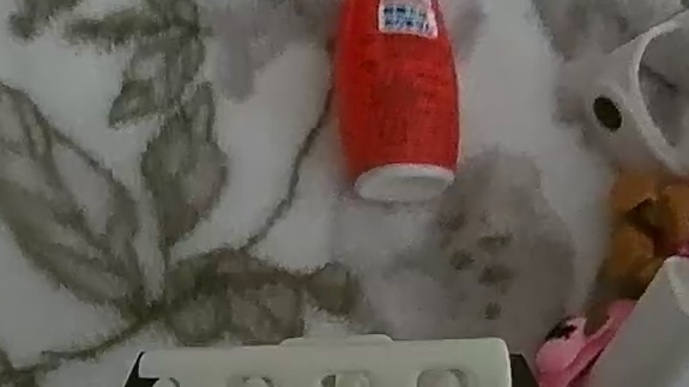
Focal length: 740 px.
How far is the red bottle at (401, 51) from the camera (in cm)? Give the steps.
Actual size ≈ 2.7 cm
Edges: (332, 55), (453, 49)
Size in the image = √((453 − 332)² + (55 − 49)²) = 121 px
Depth = focal length × actual size ÷ size in the image = 740 × 2.7 ÷ 121 = 16.5 cm
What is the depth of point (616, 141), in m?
0.179
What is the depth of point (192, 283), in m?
0.150
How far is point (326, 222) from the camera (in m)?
0.161
